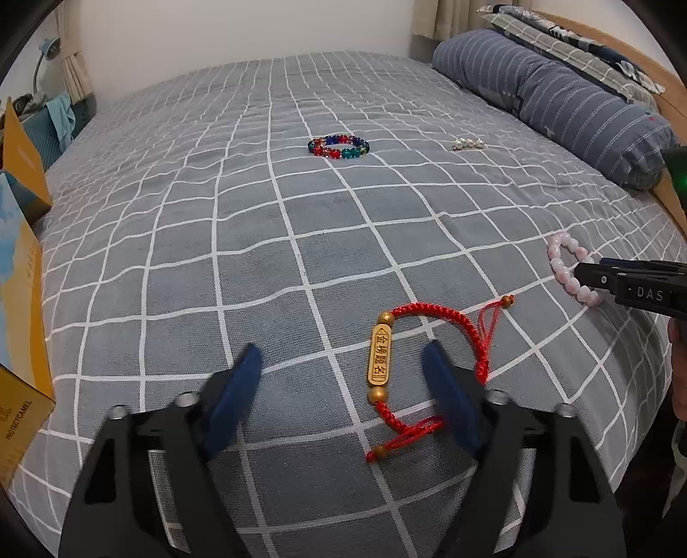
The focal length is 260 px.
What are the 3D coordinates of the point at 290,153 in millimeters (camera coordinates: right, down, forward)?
(-50, -126, 234)

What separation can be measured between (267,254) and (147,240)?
0.323ft

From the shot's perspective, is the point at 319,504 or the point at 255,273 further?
the point at 255,273

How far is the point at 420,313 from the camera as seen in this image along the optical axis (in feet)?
0.413

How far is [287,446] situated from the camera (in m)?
0.088

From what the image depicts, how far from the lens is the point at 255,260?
14.5 centimetres

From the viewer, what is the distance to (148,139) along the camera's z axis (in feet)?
1.134

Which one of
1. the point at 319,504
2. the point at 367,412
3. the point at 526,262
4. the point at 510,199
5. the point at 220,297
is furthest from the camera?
the point at 510,199

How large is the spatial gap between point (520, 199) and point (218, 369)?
11.00 inches

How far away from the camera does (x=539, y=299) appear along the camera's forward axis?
0.133m

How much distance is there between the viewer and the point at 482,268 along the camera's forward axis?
0.146m

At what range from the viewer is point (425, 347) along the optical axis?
10.9 centimetres

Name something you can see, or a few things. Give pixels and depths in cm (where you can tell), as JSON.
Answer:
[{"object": "blue striped bolster pillow", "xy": [554, 99]}, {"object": "gold tag", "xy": [381, 357], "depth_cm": 10.9}, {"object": "pink bracelet", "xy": [571, 268]}, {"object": "multicoloured bead bracelet", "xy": [339, 147]}, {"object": "grey checked bedspread", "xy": [266, 241], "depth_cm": 15.3}]

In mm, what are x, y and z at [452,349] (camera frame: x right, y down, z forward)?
(52, 32, 114)

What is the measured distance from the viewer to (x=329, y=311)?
127 millimetres

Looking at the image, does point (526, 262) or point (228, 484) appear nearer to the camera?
point (228, 484)

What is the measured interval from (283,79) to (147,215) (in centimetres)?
70.1

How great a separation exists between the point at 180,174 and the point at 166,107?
2.047 feet
